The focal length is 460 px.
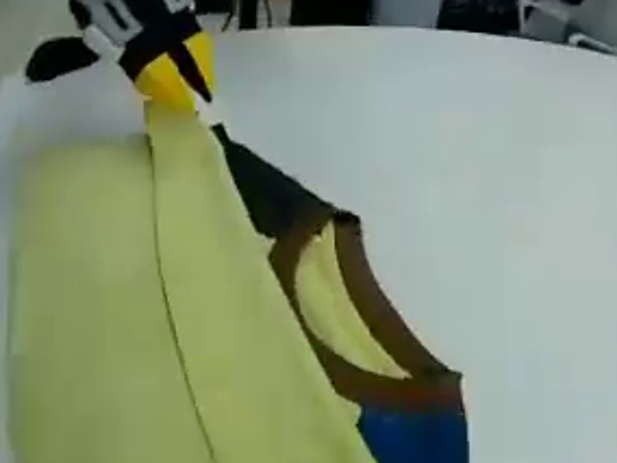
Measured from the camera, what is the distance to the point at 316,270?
10.04 inches

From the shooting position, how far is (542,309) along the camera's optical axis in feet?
0.80

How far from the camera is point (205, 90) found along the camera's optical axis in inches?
11.81

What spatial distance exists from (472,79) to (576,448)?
45.8 cm

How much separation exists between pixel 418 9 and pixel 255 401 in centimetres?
220.2

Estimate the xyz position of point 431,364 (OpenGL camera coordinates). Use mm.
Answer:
(59, -65, -212)

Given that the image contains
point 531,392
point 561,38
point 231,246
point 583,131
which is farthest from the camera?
point 561,38

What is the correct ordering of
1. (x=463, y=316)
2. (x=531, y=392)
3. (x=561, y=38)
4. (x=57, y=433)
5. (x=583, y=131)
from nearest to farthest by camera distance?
(x=57, y=433)
(x=531, y=392)
(x=463, y=316)
(x=583, y=131)
(x=561, y=38)

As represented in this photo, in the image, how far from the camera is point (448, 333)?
229mm

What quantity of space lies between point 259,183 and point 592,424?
0.25 m

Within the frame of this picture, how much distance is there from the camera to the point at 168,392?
0.641 ft

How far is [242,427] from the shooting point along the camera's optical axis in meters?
0.18

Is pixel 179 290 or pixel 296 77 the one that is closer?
pixel 179 290

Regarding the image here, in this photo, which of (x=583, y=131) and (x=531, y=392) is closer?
(x=531, y=392)

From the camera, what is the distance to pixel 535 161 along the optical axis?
0.38 metres

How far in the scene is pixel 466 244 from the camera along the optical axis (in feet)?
0.93

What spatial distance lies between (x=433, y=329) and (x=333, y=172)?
0.477 feet

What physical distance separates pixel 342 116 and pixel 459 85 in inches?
7.22

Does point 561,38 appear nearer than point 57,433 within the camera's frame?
No

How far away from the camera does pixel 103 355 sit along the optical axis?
20.6 cm

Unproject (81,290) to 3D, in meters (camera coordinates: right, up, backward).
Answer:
(-0.130, -0.029, -0.235)

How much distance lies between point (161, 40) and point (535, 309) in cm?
29.3

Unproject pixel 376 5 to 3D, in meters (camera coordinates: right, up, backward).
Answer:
(0.304, 1.234, -2.276)
